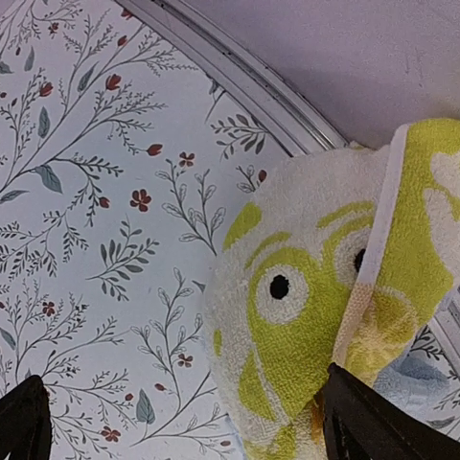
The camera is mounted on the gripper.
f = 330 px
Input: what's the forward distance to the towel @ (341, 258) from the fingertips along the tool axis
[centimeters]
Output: 3.1 cm
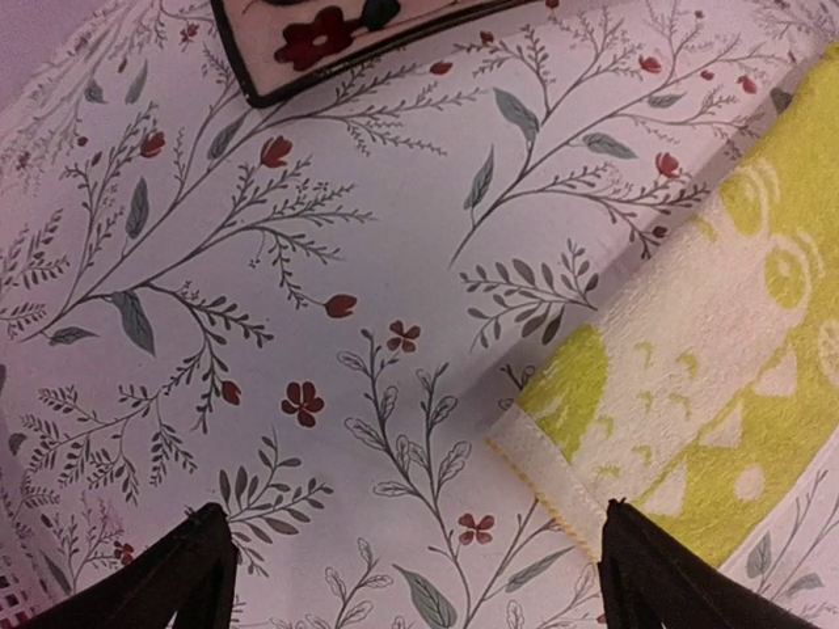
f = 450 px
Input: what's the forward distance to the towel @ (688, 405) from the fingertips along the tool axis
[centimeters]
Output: 4.8 cm
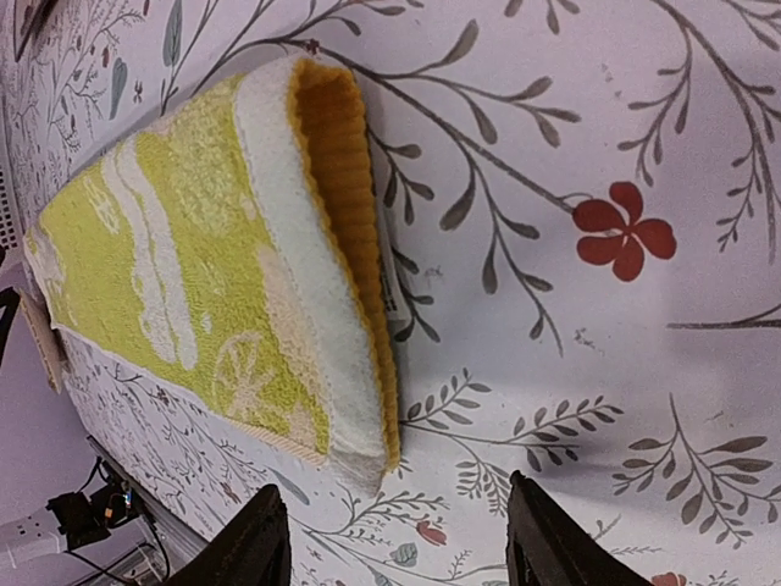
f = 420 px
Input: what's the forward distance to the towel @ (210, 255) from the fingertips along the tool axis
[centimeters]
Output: 5.3 cm
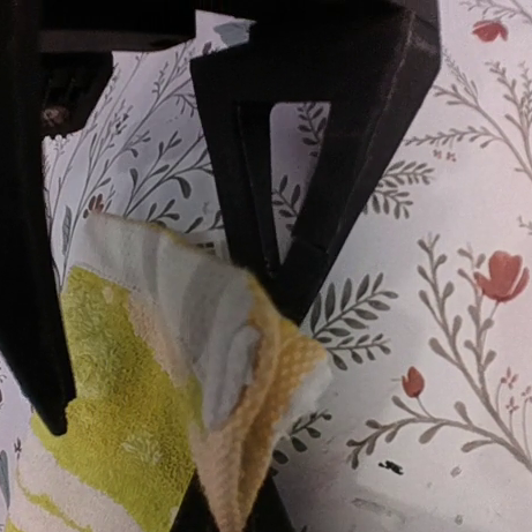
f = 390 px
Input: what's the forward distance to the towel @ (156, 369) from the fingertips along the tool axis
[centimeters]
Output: 2.4 cm
